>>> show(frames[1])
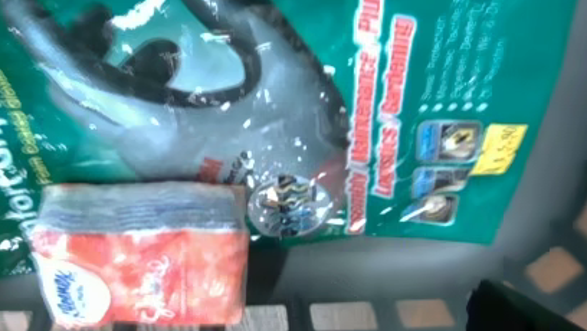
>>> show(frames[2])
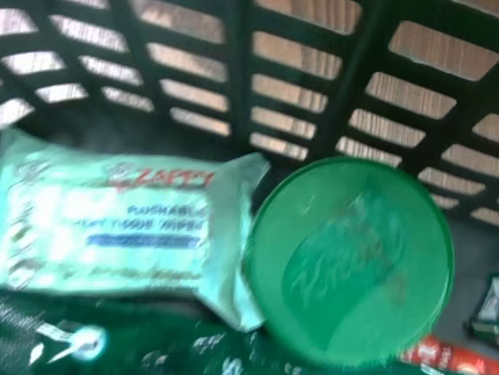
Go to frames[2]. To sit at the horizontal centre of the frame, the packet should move right.
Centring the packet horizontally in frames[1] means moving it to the right.
